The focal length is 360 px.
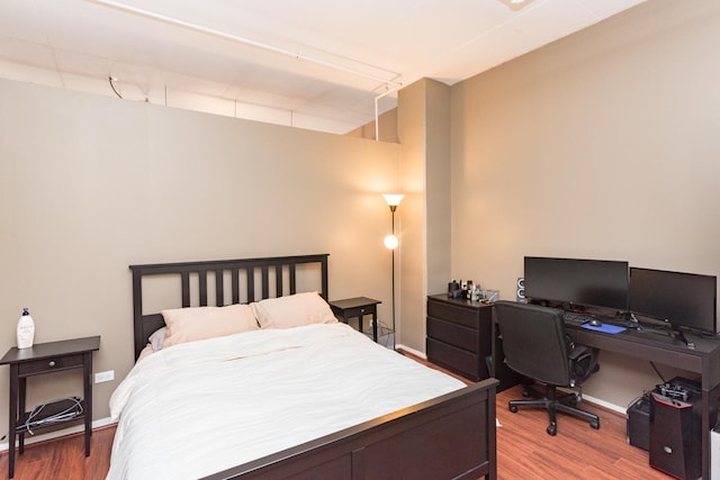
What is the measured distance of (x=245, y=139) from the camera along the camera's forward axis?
11.1ft

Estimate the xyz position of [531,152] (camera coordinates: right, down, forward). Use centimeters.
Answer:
(168, -86, 352)

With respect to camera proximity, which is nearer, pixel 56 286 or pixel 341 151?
pixel 56 286

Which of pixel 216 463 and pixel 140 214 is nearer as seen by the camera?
pixel 216 463

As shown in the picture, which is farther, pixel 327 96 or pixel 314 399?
pixel 327 96

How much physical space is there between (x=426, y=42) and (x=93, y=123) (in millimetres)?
2843

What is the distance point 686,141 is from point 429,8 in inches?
82.4

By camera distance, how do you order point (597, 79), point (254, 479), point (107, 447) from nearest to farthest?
point (254, 479) → point (107, 447) → point (597, 79)

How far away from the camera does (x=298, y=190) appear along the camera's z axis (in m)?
3.71

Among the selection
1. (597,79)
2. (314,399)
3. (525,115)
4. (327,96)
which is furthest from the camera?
(327,96)

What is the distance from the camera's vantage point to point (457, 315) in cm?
374

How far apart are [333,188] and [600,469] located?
10.4 feet

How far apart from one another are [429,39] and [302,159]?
163cm

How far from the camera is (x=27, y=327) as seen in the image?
2.48m

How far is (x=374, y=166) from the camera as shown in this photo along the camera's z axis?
167 inches

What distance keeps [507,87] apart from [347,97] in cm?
189

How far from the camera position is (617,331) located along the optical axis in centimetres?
262

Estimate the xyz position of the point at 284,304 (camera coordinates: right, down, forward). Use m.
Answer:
(-0.69, 0.58, 3.27)

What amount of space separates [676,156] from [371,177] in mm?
2705

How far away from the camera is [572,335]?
2.77 m

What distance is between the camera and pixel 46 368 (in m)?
2.36

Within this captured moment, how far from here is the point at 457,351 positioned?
3748 mm

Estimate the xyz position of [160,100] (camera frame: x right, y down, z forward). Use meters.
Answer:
(-2.43, -1.70, 4.38)
